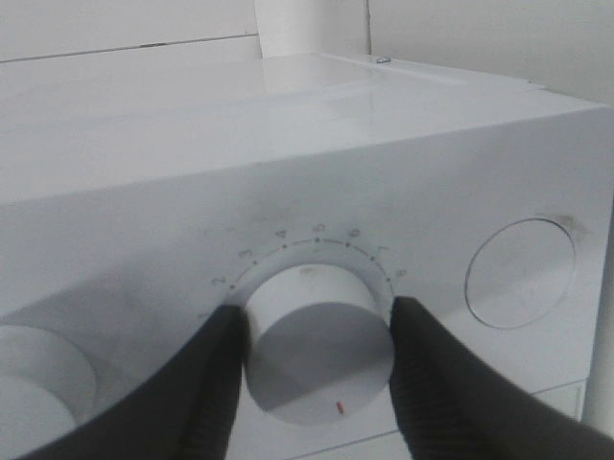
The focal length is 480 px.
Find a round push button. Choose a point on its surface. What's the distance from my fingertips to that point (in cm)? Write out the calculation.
Where the fingertips would meet: pixel (327, 374), depth ≈ 11.6 cm
Round push button: pixel (518, 273), depth ≈ 13.8 cm
Forward = object depth - fingertip depth = 13.8 - 11.6 = 2.2 cm
Right of the fingertips ≈ 5.5 cm
Down from the fingertips ≈ -2.2 cm
Straight-line distance = sqrt(forward^2 + right^2 + down^2) = sqrt(2.2^2 + 5.5^2 + (-2.2)^2) = 6.3 cm
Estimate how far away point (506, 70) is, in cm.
20.3
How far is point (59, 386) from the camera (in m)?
0.10
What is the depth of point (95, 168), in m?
0.12
